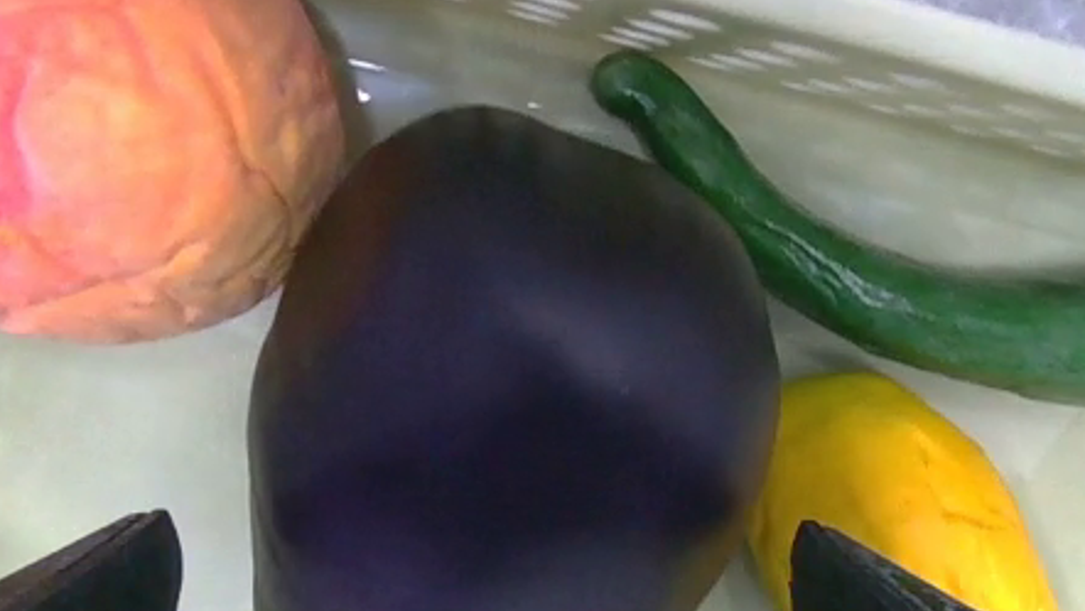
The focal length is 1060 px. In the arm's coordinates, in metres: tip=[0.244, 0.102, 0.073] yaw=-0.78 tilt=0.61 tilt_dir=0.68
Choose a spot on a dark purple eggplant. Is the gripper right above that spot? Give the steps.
Dark purple eggplant: pixel (506, 464)
Going straight down, the gripper lands at: (481, 543)
Error right in the image ≈ 0.002 m
Error up in the image ≈ 0.016 m
Image right, in the arm's axes = (cos(yaw), sin(yaw)) = (cos(-0.78), sin(-0.78)) = (0.711, -0.703)
Image up, in the arm's axes = (-sin(yaw), cos(yaw)) = (0.703, 0.711)
Move = error right × image right + error up × image up = 0.002 × (0.711, -0.703) + 0.016 × (0.703, 0.711) = (0.013, 0.010) m
Target = tip + move = (0.244, 0.102) + (0.013, 0.010) = (0.257, 0.112) m
Distance to move = √(0.013² + 0.010²) = 0.016 m
Lined up (within 0.02 m)? 0.016 < 0.02, so yes
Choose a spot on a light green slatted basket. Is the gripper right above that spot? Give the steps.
Light green slatted basket: pixel (963, 33)
Going straight down, the gripper lands at: (481, 543)
Error right in the image ≈ 0.049 m
Error up in the image ≈ 0.067 m
Image right, in the arm's axes = (cos(yaw), sin(yaw)) = (cos(-0.78), sin(-0.78)) = (0.711, -0.703)
Image up, in the arm's axes = (-sin(yaw), cos(yaw)) = (0.703, 0.711)
Move = error right × image right + error up × image up = 0.049 × (0.711, -0.703) + 0.067 × (0.703, 0.711) = (0.082, 0.013) m
Target = tip + move = (0.244, 0.102) + (0.082, 0.013) = (0.326, 0.115) m
Distance to move = √(0.082² + 0.013²) = 0.083 m
Lined up (within 0.02 m)? 0.083 ≥ 0.02, so no
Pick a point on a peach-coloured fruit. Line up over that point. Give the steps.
Peach-coloured fruit: pixel (89, 121)
Going straight down, the gripper lands at: (481, 543)
Error right in the image ≈ -0.048 m
Error up in the image ≈ 0.057 m
Image right, in the arm's axes = (cos(yaw), sin(yaw)) = (cos(-0.78), sin(-0.78)) = (0.711, -0.703)
Image up, in the arm's axes = (-sin(yaw), cos(yaw)) = (0.703, 0.711)
Move = error right × image right + error up × image up = -0.048 × (0.711, -0.703) + 0.057 × (0.703, 0.711) = (0.006, 0.074) m
Target = tip + move = (0.244, 0.102) + (0.006, 0.074) = (0.250, 0.176) m
Distance to move = √(0.006² + 0.074²) = 0.074 m
Lined up to begin with (within 0.02 m)? 0.074 ≥ 0.02, so no
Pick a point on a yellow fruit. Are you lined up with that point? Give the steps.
Yellow fruit: pixel (887, 487)
Going straight down, the gripper lands at: (481, 543)
Error right in the image ≈ 0.068 m
Error up in the image ≈ 0.000 m
Image right, in the arm's axes = (cos(yaw), sin(yaw)) = (cos(-0.78), sin(-0.78)) = (0.711, -0.703)
Image up, in the arm's axes = (-sin(yaw), cos(yaw)) = (0.703, 0.711)
Move = error right × image right + error up × image up = 0.068 × (0.711, -0.703) + 0.000 × (0.703, 0.711) = (0.048, -0.048) m
Target = tip + move = (0.244, 0.102) + (0.048, -0.048) = (0.292, 0.054) m
Distance to move = √(0.048² + (-0.048)²) = 0.068 m
Lined up (within 0.02 m)? 0.068 ≥ 0.02, so no
